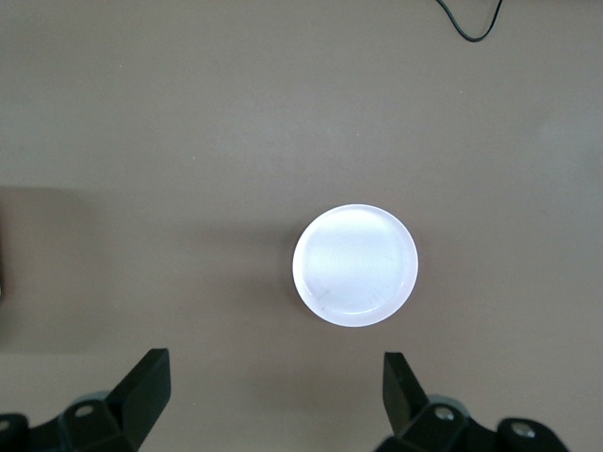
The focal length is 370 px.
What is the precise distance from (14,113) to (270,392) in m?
0.564

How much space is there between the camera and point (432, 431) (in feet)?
0.319

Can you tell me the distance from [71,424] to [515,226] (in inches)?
23.45

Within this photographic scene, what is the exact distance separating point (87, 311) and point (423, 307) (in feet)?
1.709

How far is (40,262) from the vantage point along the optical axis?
1.797 ft

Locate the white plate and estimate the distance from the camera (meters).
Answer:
(354,266), 0.551 meters

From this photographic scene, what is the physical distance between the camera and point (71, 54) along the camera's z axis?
1.668ft

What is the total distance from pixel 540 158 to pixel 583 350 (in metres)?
0.318

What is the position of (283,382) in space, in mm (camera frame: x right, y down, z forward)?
(-33, 248, 579)

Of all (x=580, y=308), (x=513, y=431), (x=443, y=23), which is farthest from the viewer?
(x=580, y=308)

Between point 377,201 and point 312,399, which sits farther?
point 312,399

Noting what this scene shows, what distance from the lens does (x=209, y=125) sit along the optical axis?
524mm

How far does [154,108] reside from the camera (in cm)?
52.0

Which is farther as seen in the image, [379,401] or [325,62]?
[379,401]

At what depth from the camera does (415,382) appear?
0.123 m

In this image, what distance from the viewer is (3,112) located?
518mm

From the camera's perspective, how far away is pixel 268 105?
1.711ft

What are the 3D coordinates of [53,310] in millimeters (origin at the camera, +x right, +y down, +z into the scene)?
(-387, 128, 558)
